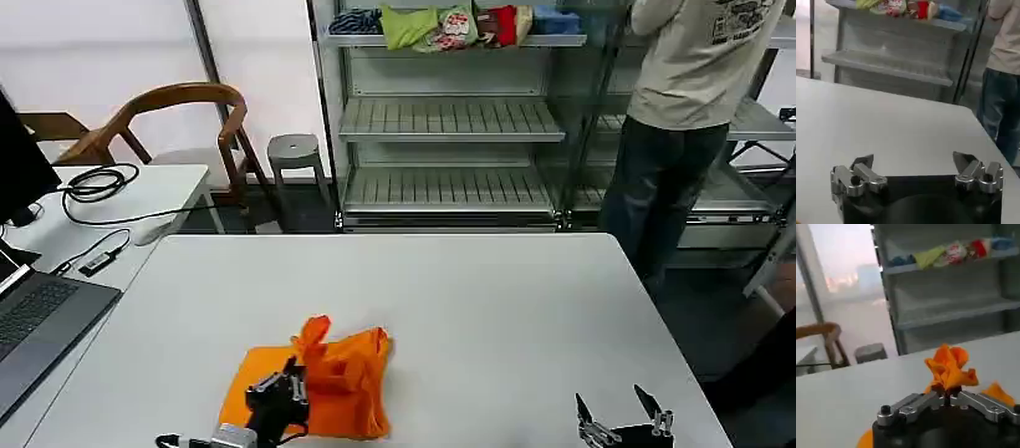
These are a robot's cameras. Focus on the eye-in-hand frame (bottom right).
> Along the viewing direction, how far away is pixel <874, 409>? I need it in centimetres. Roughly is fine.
44 centimetres
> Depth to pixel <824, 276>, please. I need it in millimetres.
1840 millimetres
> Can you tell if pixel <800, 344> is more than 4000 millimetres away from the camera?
no
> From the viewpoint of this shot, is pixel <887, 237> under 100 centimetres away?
no
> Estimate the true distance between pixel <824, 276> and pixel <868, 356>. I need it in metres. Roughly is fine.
0.81 metres
